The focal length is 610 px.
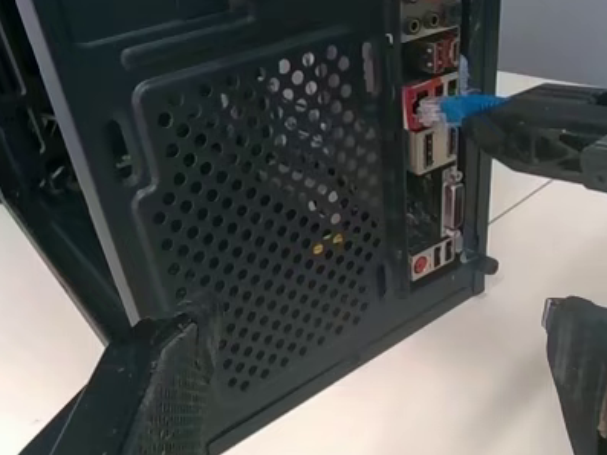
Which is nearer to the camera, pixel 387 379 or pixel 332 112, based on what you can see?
pixel 332 112

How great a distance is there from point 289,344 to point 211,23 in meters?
0.139

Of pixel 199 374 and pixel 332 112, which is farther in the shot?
pixel 332 112

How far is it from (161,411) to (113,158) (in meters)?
0.129

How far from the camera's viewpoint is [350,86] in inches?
9.12

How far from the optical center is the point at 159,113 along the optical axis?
19.0 centimetres

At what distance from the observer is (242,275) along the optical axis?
0.236m

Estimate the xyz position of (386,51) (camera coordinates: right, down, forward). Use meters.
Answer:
(0.032, -0.068, 0.235)

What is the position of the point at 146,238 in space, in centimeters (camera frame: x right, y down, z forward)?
(-5.2, 0.4, 20.4)

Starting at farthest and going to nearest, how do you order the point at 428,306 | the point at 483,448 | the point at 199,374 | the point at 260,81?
1. the point at 428,306
2. the point at 483,448
3. the point at 260,81
4. the point at 199,374

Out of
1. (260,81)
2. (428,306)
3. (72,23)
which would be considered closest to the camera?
(72,23)

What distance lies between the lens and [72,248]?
0.408m

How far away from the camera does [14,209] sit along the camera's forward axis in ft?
1.516

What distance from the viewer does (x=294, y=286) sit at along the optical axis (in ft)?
0.827

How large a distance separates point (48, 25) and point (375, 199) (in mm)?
145

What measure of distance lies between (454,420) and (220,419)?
0.102 meters

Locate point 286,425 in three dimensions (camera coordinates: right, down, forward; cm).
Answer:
(-0.7, 9.0, 26.9)

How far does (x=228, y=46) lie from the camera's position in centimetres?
19.6

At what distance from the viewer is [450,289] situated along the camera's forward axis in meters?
0.316

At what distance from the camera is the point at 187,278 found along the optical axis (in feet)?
0.724

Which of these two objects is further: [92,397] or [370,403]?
[370,403]

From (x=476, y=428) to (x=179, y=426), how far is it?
0.676 ft

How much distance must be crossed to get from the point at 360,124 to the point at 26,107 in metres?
0.311
